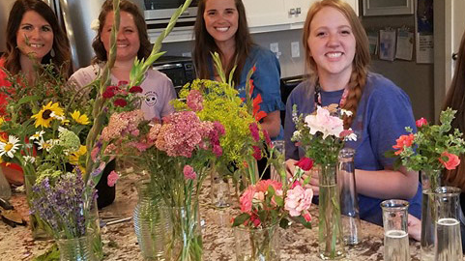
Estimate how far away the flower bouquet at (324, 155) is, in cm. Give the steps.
Edge pixels: (327, 107), (321, 255)
Real size ~ 32.9 cm
Apparent size = sqrt((327 - 321)**2 + (255 - 107)**2) = 148 px
Focal length ~ 580 px
Distance = focal length * real size / apparent size = 580 * 32.9 / 148 = 128.9 cm
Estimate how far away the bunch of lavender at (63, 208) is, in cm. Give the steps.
Edge pixels: (59, 171), (59, 239)
Real size ~ 12.8 cm
Apparent size = 239 - 171 = 68 px
Distance = focal length * real size / apparent size = 580 * 12.8 / 68 = 109.2 cm
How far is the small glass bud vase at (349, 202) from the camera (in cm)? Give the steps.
Edge pixels: (346, 148), (352, 246)
Real size ~ 22.7 cm
Apparent size = sqrt((352 - 346)**2 + (246 - 148)**2) = 98 px
Distance = focal length * real size / apparent size = 580 * 22.7 / 98 = 134.3 cm
